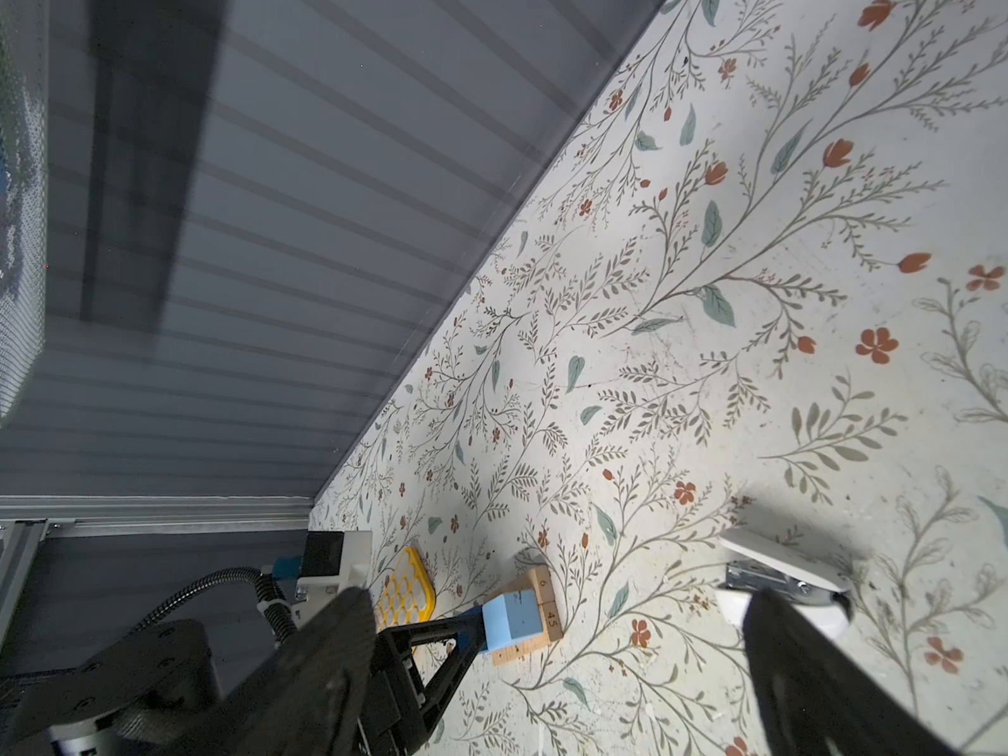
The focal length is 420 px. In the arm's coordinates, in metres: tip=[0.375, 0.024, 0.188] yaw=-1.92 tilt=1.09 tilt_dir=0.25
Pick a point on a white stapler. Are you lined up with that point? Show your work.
White stapler: at (777, 568)
Where the gripper would land, going straight down: (800, 568)
Gap right in the picture ≈ -0.009 m
Gap up in the picture ≈ 0.000 m
Picture right, in the arm's axes = (cos(yaw), sin(yaw)) = (cos(-1.92), sin(-1.92)) = (-0.342, -0.940)
Picture up, in the arm's axes = (-sin(yaw), cos(yaw)) = (0.940, -0.342)
Move = gap right · picture right + gap up · picture up = -0.009 · (-0.342, -0.940) + 0.000 · (0.940, -0.342) = (0.003, 0.008) m
New position = tip + move = (0.375, 0.024) + (0.003, 0.008) = (0.378, 0.032) m
Distance to move = √(0.003² + 0.008²) = 0.009 m
Lined up (within 0.02 m)? 0.009 < 0.02, so yes
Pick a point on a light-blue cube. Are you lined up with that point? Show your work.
Light-blue cube: at (512, 612)
Where the gripper would land, going straight down: (800, 568)
Gap right in the picture ≈ -0.198 m
Gap up in the picture ≈ -0.035 m
Picture right, in the arm's axes = (cos(yaw), sin(yaw)) = (cos(-1.92), sin(-1.92)) = (-0.342, -0.940)
Picture up, in the arm's axes = (-sin(yaw), cos(yaw)) = (0.940, -0.342)
Move = gap right · picture right + gap up · picture up = -0.198 · (-0.342, -0.940) + (-0.035) · (0.940, -0.342) = (0.035, 0.198) m
New position = tip + move = (0.375, 0.024) + (0.035, 0.198) = (0.410, 0.222) m
Distance to move = √(0.035² + 0.198²) = 0.201 m
Lined up (within 0.02 m)? 0.201 ≥ 0.02, so no
